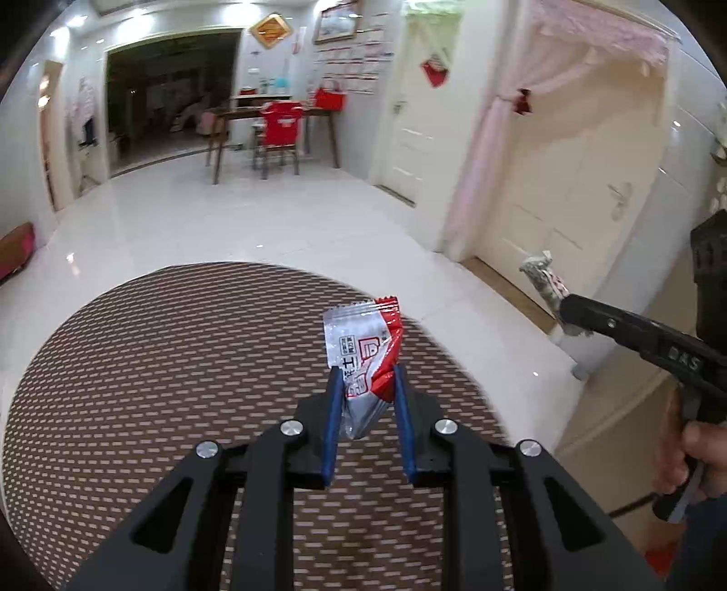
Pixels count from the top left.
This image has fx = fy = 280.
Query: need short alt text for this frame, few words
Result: Gripper holding a packet over a dotted table
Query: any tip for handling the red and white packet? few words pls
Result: Grip gently, don't crush it
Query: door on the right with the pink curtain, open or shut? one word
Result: Shut
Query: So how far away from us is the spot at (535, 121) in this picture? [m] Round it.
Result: 1.2
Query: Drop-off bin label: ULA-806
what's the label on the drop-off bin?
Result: The drop-off bin is labelled ULA-806.
